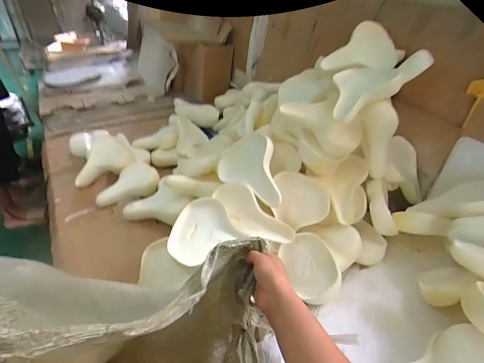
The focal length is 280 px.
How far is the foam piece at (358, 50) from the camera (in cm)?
96.1
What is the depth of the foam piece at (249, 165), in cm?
84.1
